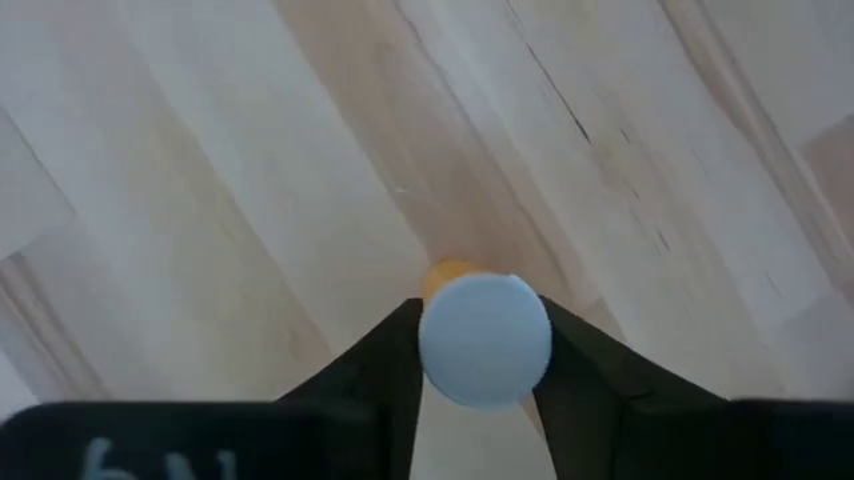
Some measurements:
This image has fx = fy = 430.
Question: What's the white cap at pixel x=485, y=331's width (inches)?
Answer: About 1.0in.

